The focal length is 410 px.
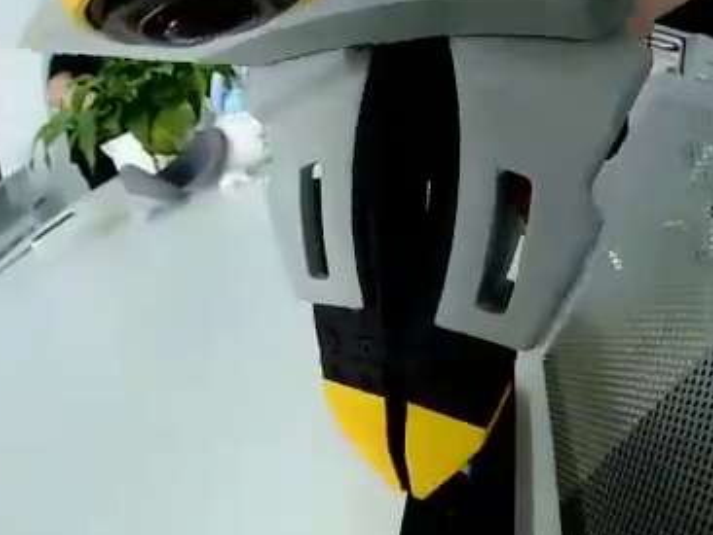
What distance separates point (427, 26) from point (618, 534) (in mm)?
177

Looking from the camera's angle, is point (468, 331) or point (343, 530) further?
point (343, 530)

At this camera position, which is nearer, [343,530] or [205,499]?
[343,530]

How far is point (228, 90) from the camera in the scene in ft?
1.88

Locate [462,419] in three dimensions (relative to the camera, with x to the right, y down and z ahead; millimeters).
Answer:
(22, 32, 80)

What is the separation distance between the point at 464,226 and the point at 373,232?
2.1 cm

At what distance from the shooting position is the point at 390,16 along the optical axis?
0.05 meters

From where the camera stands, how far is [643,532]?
105mm

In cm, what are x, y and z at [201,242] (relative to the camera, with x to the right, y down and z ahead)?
(-15.6, -3.1, 39.5)

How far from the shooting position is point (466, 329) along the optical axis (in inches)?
2.74

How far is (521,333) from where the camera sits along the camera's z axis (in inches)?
2.54

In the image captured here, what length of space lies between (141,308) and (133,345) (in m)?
0.05

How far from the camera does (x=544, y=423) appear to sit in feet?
0.48

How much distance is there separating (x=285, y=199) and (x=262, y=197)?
413 millimetres

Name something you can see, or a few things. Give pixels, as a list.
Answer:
- white table (86, 446)
- potted plant (125, 106)

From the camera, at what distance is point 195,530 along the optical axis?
0.13 m

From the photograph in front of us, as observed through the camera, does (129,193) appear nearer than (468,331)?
No

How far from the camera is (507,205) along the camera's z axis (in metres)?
0.06
